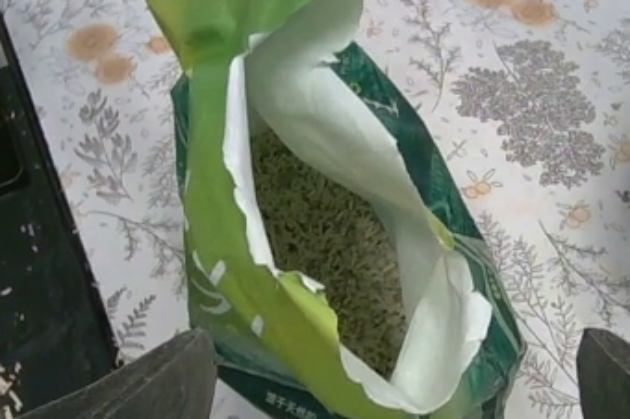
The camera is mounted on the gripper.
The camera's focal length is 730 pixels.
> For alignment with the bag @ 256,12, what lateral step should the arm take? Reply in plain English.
Centering the tool tip on the bag @ 256,12 calls for a sideways translation of 4.0 cm left.
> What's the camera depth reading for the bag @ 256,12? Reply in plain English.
From the viewpoint of this photo, the bag @ 256,12 is 20.1 cm away.
